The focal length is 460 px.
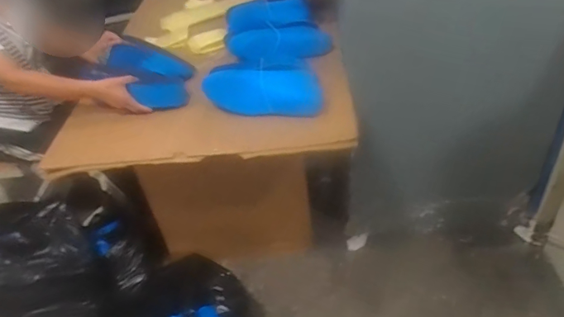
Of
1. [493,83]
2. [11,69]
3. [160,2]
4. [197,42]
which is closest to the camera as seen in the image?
[11,69]

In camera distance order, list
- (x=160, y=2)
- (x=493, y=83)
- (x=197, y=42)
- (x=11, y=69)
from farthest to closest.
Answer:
(x=160, y=2) > (x=197, y=42) > (x=493, y=83) > (x=11, y=69)

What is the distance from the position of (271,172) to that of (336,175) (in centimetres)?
37.5

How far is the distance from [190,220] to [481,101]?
1.015 meters

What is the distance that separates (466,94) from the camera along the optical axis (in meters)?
1.420

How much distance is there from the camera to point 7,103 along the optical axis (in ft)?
4.337

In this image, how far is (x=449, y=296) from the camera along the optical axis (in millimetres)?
1441

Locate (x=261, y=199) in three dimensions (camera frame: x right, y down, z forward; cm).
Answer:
(-7.0, 14.2, 160.6)

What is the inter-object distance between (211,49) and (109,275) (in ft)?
2.538

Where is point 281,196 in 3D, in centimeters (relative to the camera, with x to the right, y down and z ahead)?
(-0.1, 13.2, 159.7)

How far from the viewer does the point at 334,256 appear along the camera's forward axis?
157.3 centimetres

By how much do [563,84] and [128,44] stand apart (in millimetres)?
1226

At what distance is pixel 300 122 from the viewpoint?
1.211 metres

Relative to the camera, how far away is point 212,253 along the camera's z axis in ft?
5.265

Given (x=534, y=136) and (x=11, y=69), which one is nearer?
(x=11, y=69)

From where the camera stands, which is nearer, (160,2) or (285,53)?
(285,53)

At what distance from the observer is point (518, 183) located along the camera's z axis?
1.485m

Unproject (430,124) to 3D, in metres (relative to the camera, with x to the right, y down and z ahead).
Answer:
(0.479, -0.111, 1.498)

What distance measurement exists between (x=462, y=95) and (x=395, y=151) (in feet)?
0.911

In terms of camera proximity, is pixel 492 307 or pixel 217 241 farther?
pixel 217 241

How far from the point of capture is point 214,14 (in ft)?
5.536

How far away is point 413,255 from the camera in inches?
60.65

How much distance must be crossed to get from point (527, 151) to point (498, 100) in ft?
0.623
